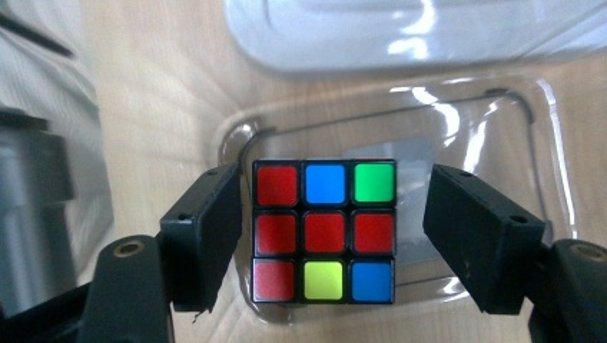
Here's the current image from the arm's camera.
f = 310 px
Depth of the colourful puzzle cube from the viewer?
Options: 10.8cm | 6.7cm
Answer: 10.8cm
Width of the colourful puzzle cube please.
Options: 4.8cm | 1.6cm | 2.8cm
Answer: 4.8cm
